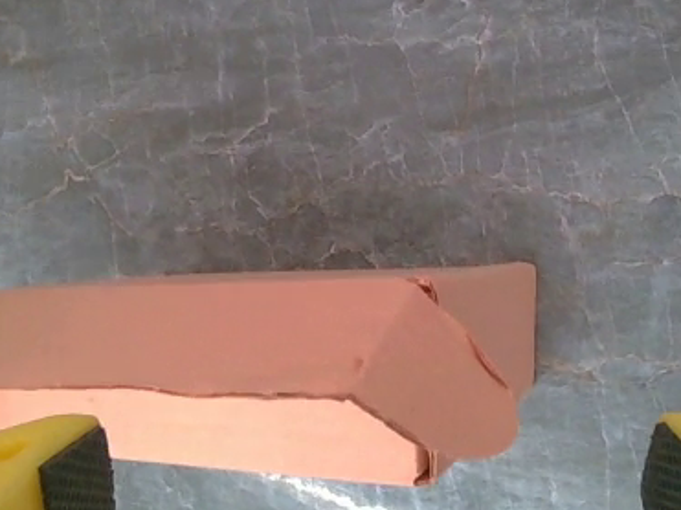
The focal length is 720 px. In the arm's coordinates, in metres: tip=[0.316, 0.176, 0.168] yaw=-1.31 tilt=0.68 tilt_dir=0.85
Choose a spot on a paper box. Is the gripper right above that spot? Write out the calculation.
Paper box: pixel (375, 375)
Going straight down, the gripper lands at: (569, 329)
Offset right in the image ≈ -0.016 m
Offset up in the image ≈ 0.002 m
Image right, in the arm's axes = (cos(yaw), sin(yaw)) = (cos(-1.31), sin(-1.31)) = (0.258, -0.966)
Image up, in the arm's axes = (-sin(yaw), cos(yaw)) = (0.966, 0.258)
Move = offset right * image right + offset up * image up = -0.016 * (0.258, -0.966) + 0.002 * (0.966, 0.258) = (-0.002, 0.016) m
Target = tip + move = (0.316, 0.176) + (-0.002, 0.016) = (0.314, 0.192) m
Distance to move = sqrt((-0.002)^2 + 0.016^2) = 0.016 m
Lined up (within 0.02 m)? 0.016 < 0.02, so yes
